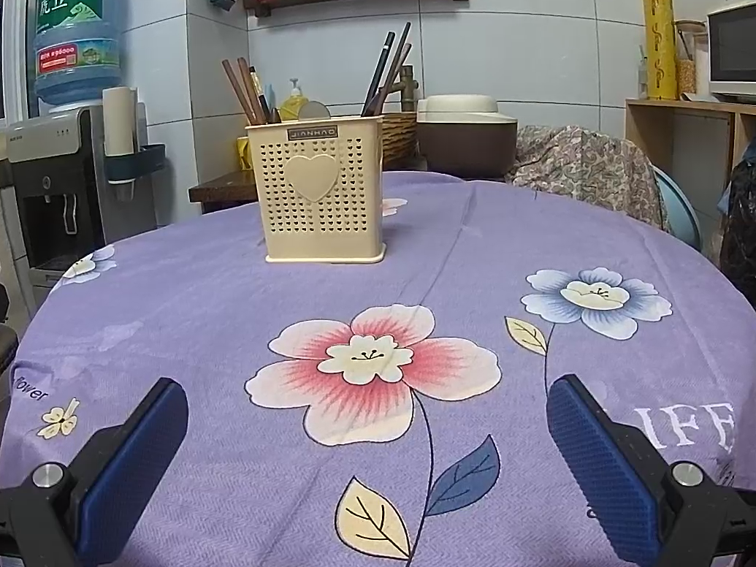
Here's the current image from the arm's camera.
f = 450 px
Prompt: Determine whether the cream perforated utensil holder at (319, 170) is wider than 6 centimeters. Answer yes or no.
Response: yes

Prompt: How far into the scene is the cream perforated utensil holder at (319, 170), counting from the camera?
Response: about 45.8 centimeters

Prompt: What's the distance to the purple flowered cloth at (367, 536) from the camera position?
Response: about 16.5 centimeters

